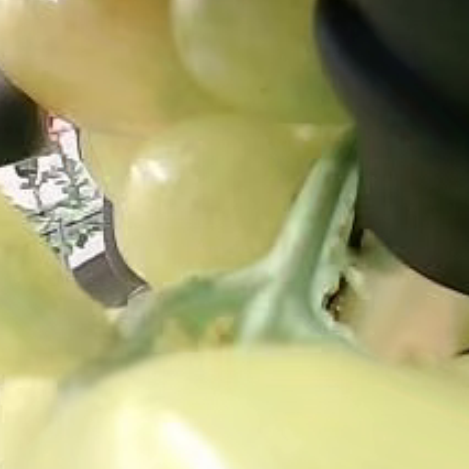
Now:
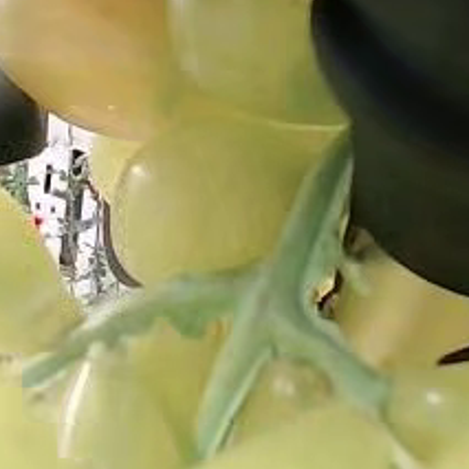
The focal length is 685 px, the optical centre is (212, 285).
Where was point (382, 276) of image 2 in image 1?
moved
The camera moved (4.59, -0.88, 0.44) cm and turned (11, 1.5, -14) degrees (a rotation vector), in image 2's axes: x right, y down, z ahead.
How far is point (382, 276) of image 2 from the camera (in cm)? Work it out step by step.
In image 1: it moved, so can't triangulate
Estimated depth ≈ 7.4 cm
